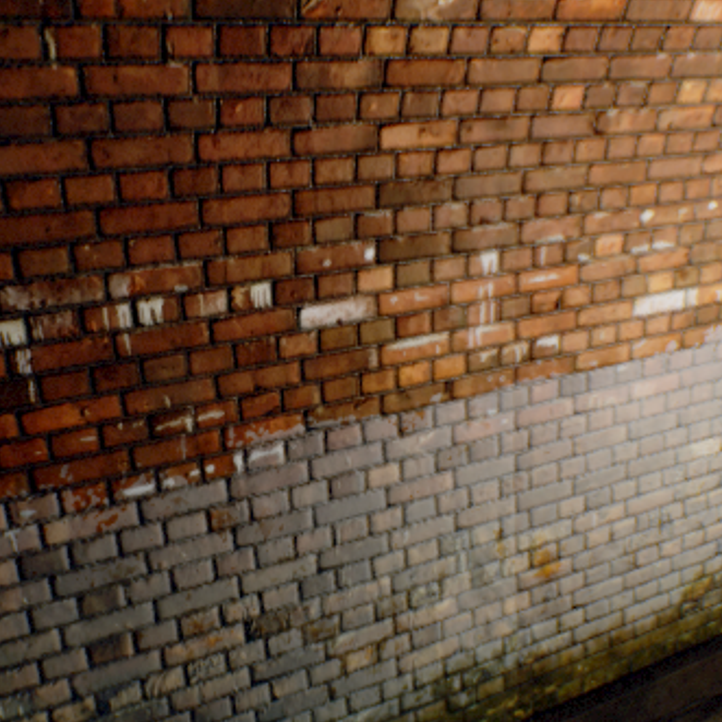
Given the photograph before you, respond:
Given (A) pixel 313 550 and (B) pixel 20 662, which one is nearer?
(B) pixel 20 662

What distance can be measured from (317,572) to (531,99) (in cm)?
186

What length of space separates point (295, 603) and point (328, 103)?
1.74 m

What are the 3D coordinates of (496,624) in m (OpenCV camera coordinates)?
(0.56, 1.16, 3.08)

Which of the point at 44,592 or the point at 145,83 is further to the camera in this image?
the point at 44,592

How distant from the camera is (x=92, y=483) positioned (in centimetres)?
210

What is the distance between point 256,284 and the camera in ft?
7.45

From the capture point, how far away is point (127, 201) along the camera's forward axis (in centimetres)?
199

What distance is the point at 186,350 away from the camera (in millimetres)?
2191

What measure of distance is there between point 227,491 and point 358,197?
3.58ft

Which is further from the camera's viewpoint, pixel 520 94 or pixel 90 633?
pixel 520 94

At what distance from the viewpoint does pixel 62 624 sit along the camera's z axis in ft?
6.91

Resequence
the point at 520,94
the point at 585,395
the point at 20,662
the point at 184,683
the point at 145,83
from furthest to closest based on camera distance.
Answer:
1. the point at 585,395
2. the point at 520,94
3. the point at 184,683
4. the point at 20,662
5. the point at 145,83

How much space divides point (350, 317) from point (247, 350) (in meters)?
0.40

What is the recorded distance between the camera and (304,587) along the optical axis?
2.56 m

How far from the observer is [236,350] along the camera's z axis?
7.48 feet

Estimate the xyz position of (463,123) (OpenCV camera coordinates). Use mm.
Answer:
(324, -799, 2514)

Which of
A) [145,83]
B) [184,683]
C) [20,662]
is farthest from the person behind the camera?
[184,683]

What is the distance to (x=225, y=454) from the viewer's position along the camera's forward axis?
7.62ft

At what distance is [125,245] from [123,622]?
125cm

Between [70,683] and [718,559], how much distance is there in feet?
10.5

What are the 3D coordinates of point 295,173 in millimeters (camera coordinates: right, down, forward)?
(-224, -586, 2245)

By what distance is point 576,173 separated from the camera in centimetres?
286
